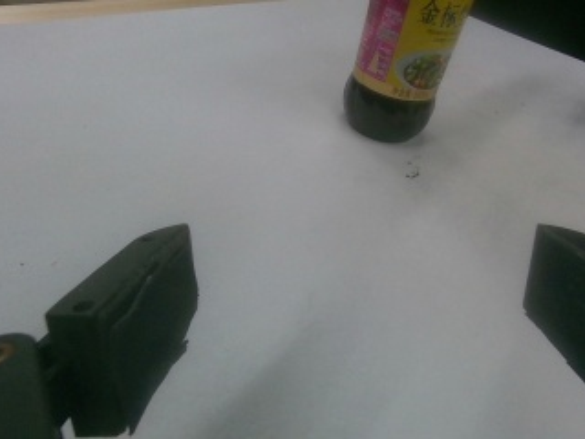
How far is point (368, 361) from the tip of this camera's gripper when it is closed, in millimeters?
71

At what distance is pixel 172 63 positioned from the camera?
31.8cm

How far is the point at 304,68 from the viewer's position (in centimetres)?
34.7

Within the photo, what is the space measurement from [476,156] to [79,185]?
25.9 centimetres

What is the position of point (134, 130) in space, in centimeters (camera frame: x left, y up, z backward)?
(9.6, 5.4, -24.9)

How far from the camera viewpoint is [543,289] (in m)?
0.08

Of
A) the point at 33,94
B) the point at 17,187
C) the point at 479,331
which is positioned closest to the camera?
the point at 479,331

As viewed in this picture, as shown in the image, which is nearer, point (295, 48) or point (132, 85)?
point (132, 85)

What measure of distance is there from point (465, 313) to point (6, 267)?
0.660 ft

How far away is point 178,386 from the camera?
0.14 meters

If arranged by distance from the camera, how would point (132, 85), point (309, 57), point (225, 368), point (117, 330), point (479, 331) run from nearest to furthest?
1. point (117, 330)
2. point (225, 368)
3. point (479, 331)
4. point (132, 85)
5. point (309, 57)

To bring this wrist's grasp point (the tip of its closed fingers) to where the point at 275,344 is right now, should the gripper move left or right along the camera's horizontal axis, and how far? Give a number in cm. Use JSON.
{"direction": "left", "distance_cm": 2.5}

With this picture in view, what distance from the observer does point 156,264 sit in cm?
7.7

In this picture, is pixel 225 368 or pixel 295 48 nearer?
pixel 225 368

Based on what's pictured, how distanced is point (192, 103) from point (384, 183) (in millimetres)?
144

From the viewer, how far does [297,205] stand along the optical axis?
0.22m

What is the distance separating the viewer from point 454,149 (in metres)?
0.29

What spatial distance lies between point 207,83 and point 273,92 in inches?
1.94

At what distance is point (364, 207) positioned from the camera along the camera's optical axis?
0.23 meters

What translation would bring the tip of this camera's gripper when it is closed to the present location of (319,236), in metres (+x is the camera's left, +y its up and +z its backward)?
(0.004, -0.001, -0.094)

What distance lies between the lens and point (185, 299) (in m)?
0.09

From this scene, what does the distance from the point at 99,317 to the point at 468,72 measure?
0.44m

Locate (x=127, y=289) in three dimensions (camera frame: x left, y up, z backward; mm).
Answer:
(27, -12, -68)

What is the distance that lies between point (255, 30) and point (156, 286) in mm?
373

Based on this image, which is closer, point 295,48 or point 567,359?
point 567,359

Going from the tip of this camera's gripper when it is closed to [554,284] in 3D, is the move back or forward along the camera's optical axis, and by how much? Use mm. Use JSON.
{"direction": "back", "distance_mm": 33}

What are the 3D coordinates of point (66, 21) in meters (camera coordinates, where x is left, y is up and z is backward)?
(0.186, 0.164, -0.341)
